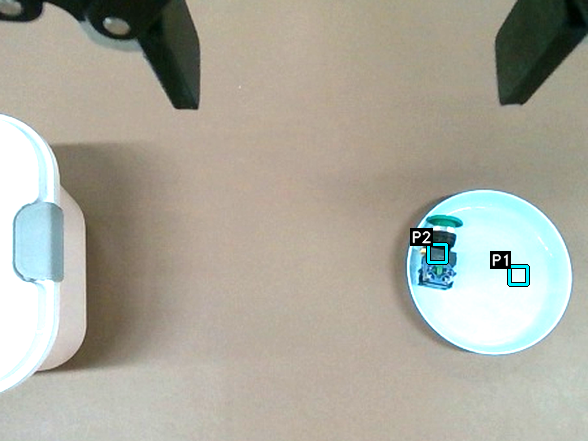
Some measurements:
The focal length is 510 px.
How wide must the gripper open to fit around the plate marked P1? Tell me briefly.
About 18.7 cm across.

